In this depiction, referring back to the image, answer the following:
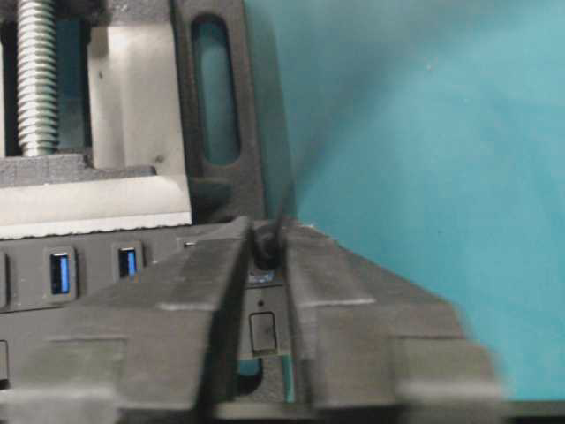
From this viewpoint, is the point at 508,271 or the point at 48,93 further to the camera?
the point at 508,271

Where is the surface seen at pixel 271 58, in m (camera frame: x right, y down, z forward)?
(-0.004, -0.074, 0.263)

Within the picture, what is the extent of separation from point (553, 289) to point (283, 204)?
12.8cm

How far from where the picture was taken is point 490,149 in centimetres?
26.7

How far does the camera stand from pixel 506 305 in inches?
10.05

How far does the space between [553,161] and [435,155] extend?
5.7cm

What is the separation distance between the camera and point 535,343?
9.98 inches

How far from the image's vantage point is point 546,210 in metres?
0.265

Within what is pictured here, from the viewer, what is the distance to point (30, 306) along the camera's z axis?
0.177m

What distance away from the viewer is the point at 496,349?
9.89 inches

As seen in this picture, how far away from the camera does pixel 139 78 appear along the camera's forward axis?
223 mm

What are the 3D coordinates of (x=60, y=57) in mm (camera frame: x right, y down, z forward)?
(-91, -67, 238)

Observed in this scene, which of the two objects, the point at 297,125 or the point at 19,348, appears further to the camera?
the point at 297,125

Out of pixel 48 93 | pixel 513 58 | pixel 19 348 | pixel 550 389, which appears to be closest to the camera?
pixel 19 348

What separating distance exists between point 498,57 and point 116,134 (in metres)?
0.183

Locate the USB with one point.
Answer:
(263, 248)

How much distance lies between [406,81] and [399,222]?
0.067m

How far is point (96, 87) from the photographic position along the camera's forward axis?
0.220 meters
